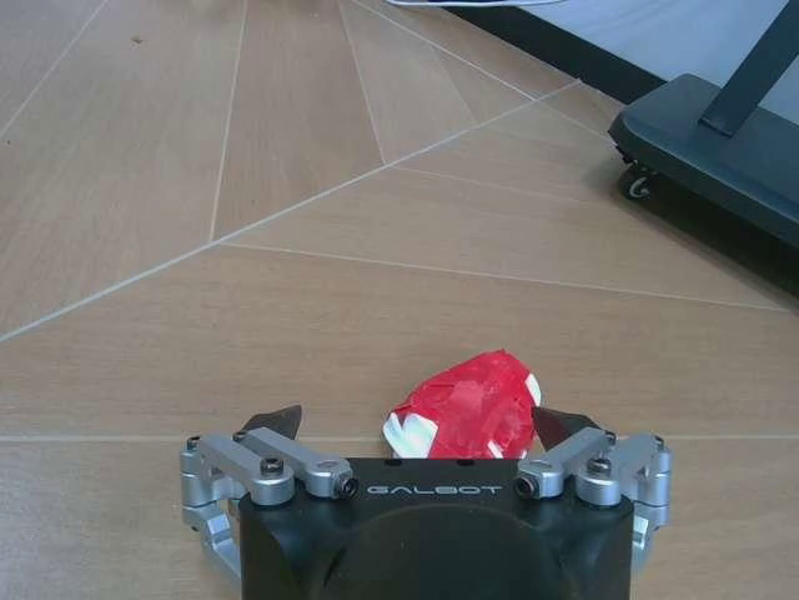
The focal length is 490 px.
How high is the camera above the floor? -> approximately 8.7 inches
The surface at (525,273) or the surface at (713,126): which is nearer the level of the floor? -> the surface at (525,273)
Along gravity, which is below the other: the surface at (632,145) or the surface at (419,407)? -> the surface at (419,407)
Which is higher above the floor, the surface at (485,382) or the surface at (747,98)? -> the surface at (747,98)
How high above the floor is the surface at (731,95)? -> approximately 5.0 inches
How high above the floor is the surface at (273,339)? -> approximately 0.0 inches
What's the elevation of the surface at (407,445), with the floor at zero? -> approximately 0.9 inches
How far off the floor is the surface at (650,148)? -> approximately 2.9 inches
